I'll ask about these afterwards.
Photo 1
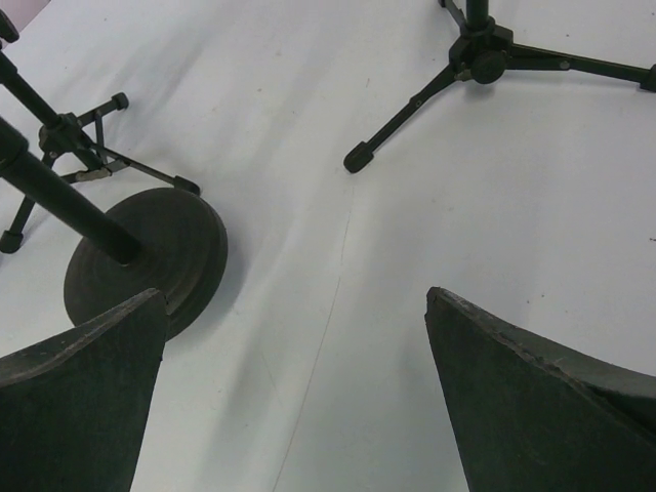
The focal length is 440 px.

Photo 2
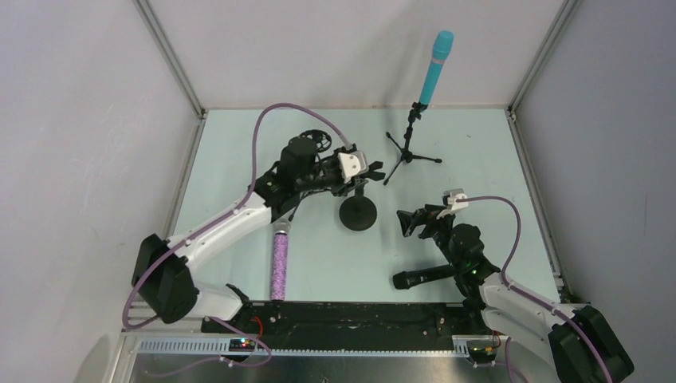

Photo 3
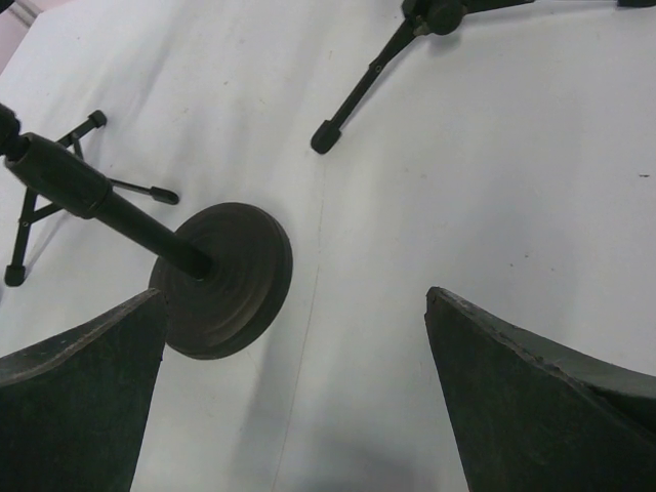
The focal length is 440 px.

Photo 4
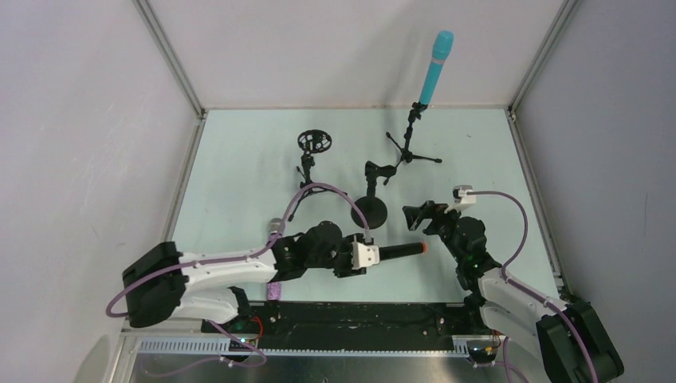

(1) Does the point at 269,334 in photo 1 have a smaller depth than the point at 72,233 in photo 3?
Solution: Yes.
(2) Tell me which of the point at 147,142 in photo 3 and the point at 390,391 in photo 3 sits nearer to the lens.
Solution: The point at 390,391 in photo 3.
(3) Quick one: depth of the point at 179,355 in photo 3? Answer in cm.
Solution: 28.8 cm.
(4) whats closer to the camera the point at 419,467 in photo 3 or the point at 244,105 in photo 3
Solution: The point at 419,467 in photo 3.
